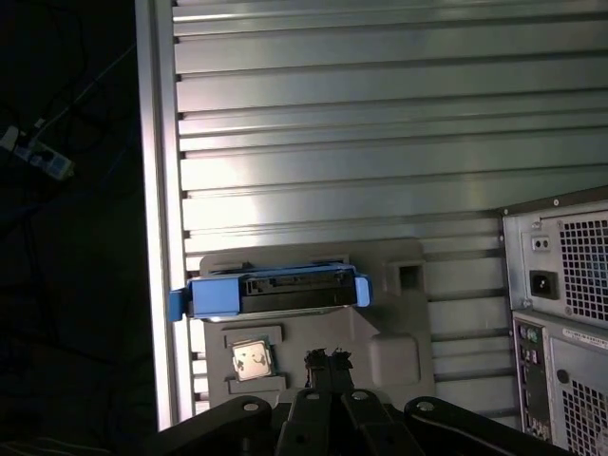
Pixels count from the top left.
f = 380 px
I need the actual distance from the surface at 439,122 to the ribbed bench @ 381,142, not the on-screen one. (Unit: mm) ~63 millimetres.
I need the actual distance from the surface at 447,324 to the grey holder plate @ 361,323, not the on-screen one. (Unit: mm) ~90 millimetres.
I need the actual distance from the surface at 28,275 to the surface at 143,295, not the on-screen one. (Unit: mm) ~354 millimetres.
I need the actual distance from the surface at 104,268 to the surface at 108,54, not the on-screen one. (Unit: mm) ~678 millimetres.
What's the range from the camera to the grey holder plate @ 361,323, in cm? ~35.1 centimetres.
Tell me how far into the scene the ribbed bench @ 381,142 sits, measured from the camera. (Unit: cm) ~37.6 centimetres.
